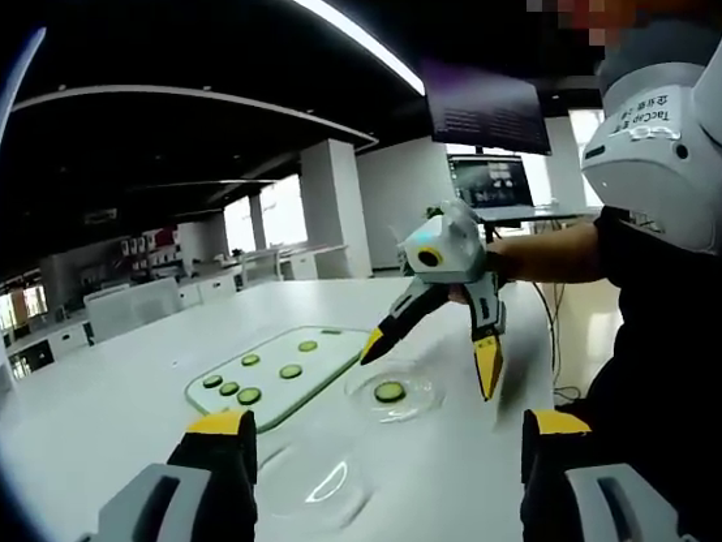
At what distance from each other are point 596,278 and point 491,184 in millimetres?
725

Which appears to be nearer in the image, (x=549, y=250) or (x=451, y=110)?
(x=549, y=250)

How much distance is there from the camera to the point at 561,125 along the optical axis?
126.23 inches

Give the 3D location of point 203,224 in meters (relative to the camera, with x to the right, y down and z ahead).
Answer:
(-3.915, -1.150, 5.979)

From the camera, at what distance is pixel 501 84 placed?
81.3cm

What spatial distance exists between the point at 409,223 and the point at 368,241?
93.1 cm

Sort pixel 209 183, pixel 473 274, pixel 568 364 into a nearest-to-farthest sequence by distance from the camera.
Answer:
pixel 473 274 → pixel 568 364 → pixel 209 183

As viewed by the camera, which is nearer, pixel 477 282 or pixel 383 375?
pixel 477 282

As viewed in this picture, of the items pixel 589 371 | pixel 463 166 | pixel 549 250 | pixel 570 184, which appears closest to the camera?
pixel 549 250

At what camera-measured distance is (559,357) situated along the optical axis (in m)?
1.41

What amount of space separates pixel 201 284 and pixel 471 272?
2.64 metres

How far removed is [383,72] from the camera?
9.170 feet

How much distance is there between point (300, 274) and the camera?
3249 millimetres

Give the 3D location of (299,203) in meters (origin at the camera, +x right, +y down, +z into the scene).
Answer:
(-1.320, -1.409, 5.610)

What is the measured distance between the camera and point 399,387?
28.2 centimetres

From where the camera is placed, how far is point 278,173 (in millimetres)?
5627

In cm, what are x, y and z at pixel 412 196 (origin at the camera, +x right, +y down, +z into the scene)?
(92.4, -137.6, 485.9)

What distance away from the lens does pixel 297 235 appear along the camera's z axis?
5.70 meters

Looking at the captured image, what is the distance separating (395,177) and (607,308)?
164.36 inches

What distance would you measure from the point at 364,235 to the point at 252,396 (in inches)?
188.71

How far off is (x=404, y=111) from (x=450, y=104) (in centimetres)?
380.8

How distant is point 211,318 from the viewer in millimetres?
771

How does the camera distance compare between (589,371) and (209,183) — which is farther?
(209,183)
